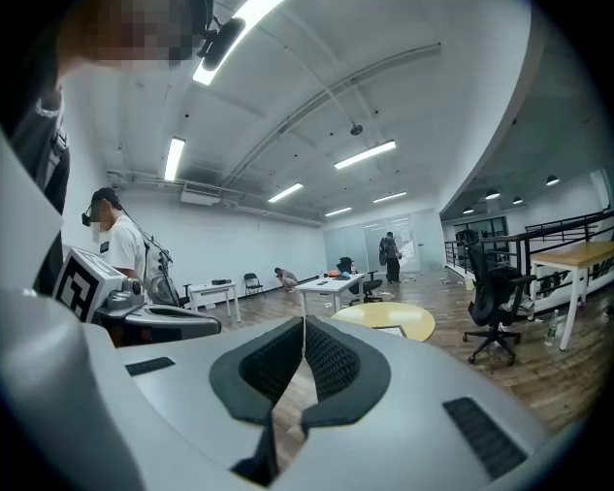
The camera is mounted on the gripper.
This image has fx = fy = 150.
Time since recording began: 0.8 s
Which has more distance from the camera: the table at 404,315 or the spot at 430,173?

spot at 430,173

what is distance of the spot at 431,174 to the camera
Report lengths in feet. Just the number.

14.3

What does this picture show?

A fisheye view past a gripper shows a bright, open room with tables, chairs, a wooden floor and several people.

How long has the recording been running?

0.8 seconds

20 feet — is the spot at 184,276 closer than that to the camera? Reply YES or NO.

YES

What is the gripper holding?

The gripper isn't holding anything.

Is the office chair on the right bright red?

No, the office chair on the right is black.

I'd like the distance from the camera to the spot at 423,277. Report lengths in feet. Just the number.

13.2

